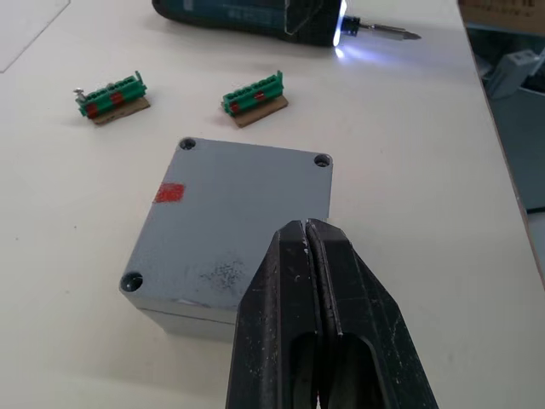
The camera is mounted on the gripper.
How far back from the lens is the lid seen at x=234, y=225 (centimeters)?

13.3 centimeters.

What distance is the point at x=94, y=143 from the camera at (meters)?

0.230 meters.

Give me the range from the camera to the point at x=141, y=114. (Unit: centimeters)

24.6 centimeters.

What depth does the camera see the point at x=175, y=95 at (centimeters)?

25.8 centimeters.

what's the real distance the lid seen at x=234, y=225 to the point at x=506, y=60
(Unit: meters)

1.358 meters.

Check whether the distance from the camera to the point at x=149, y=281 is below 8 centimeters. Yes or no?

No.

